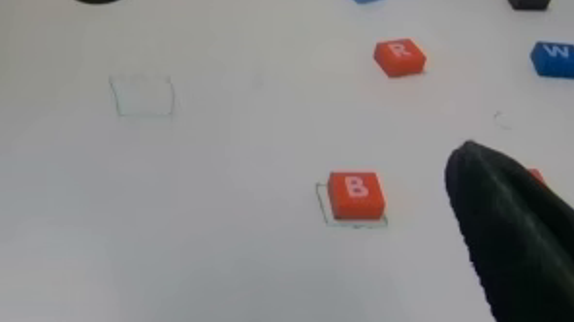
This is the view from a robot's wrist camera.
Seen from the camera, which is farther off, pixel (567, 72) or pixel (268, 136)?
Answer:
pixel (567, 72)
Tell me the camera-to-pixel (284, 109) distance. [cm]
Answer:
49.0
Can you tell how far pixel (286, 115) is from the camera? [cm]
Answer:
48.6
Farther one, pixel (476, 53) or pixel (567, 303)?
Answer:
pixel (476, 53)
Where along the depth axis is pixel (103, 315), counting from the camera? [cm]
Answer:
33.6
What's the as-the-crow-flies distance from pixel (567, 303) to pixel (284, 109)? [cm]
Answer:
40.1
